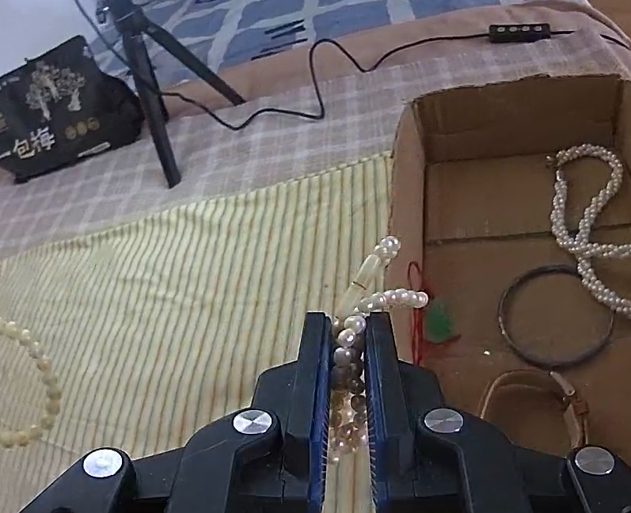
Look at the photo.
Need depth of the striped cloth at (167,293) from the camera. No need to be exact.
37 cm
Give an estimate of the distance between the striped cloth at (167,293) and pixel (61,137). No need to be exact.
32 cm
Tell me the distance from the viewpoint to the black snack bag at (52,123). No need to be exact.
53 cm
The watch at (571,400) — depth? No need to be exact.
20 cm
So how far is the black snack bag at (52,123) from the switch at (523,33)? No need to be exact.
57 cm
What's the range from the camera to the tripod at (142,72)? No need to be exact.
43 cm
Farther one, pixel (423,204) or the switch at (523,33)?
the switch at (523,33)
